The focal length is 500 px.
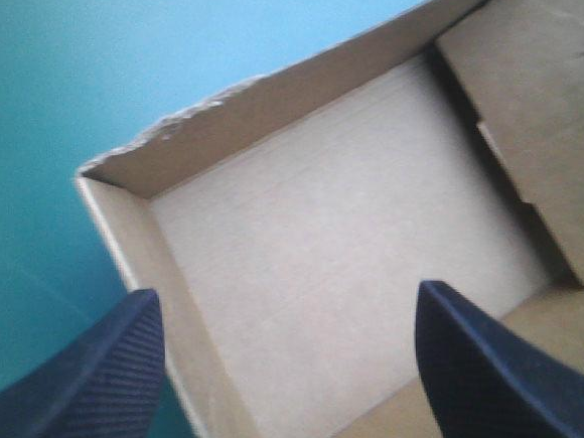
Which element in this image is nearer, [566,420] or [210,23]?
[566,420]

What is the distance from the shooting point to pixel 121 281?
1.004 ft

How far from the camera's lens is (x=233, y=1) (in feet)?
1.089

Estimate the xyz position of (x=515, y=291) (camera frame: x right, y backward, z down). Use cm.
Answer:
(14.6, -33.4, 4.7)

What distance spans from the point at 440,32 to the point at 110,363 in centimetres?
29.5

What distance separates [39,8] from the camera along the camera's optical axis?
316 mm

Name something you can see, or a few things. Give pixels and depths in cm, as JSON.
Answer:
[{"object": "tray floor", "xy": [338, 246], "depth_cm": 32.4}]

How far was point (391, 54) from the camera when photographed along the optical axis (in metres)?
0.296

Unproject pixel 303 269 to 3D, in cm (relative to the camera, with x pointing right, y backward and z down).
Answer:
(0.7, -32.0, 3.2)

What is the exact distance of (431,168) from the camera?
33.7 cm

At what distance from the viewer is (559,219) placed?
1.012ft

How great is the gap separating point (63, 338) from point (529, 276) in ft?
0.967

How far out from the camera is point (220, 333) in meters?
0.307

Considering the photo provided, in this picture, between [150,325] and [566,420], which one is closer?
[566,420]

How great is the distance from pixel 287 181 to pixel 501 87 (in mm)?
143

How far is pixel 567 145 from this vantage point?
11.38 inches

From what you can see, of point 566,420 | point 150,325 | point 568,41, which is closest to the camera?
point 566,420

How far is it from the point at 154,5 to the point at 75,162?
0.117 meters
